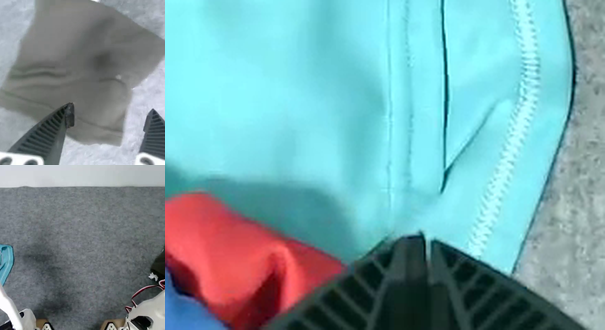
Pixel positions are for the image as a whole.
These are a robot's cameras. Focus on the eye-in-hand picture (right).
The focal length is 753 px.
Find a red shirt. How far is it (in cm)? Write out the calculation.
Pixel: (235, 259)
Opposite edges: (198, 301), (240, 217)
Apparent span = √((240 - 198)² + (301 - 217)²) = 94 px
True span ≈ 2.3 cm
Distance from the camera = focal length · true span / apparent span = 753 · 2.3 / 94 = 18.4 cm
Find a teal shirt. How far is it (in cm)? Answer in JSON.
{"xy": [325, 62], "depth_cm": 21.5}
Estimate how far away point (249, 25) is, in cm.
21.6
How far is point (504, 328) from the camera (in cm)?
10.5
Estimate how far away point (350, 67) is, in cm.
21.5
